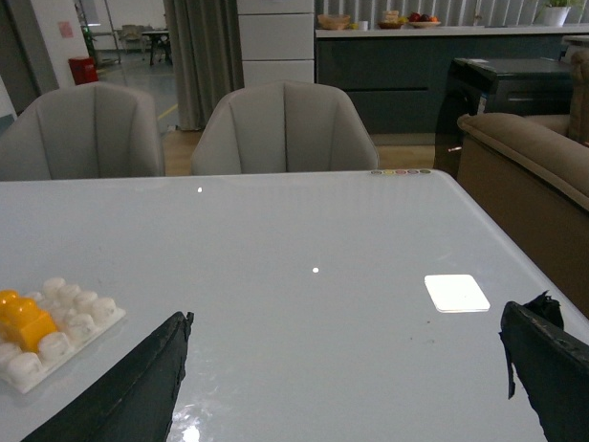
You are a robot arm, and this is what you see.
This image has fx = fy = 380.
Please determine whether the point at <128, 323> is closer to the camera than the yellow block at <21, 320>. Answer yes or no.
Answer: No.
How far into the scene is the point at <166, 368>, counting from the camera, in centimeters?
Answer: 8.5 cm.
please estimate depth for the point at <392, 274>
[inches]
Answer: 21.7 in.
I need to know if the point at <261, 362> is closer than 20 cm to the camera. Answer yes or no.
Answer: No.
